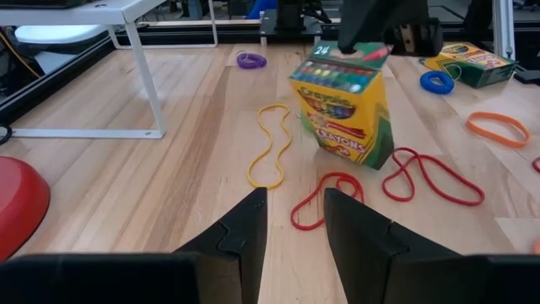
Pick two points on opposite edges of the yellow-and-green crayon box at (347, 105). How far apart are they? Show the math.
Real size ≈ 7.4 cm
Endpoints: (300, 108), (386, 103)
Size in pixels = sqrt((386 - 300)^2 + (108 - 103)^2) = 86 px
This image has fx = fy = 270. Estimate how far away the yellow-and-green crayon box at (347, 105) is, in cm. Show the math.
Distance = focal length * real size / size in pixels = 270 * 7.4 / 86 = 23.2 cm
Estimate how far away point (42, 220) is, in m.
0.23
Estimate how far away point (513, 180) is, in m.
0.25
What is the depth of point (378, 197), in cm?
24.2
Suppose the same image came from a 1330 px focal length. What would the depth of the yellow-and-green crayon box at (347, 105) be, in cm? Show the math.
Distance = focal length * real size / size in pixels = 1330 * 7.4 / 86 = 114.4 cm
